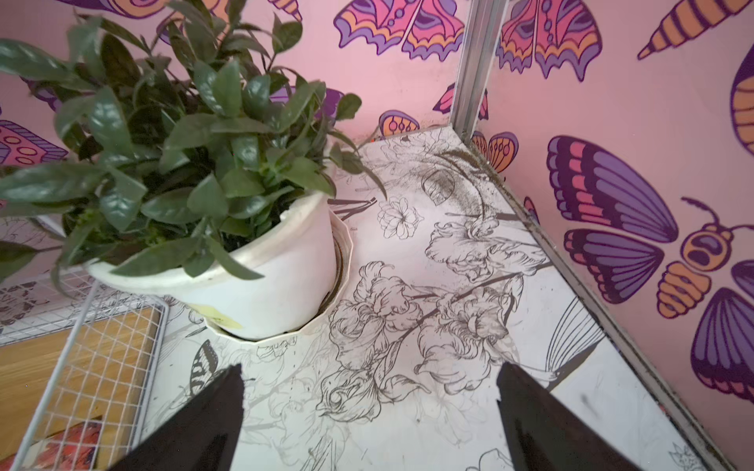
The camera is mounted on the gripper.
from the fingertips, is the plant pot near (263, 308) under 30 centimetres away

Yes.

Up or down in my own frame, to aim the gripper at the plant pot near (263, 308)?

Down.

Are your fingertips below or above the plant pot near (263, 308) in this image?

Below.

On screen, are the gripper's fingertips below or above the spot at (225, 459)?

Above.

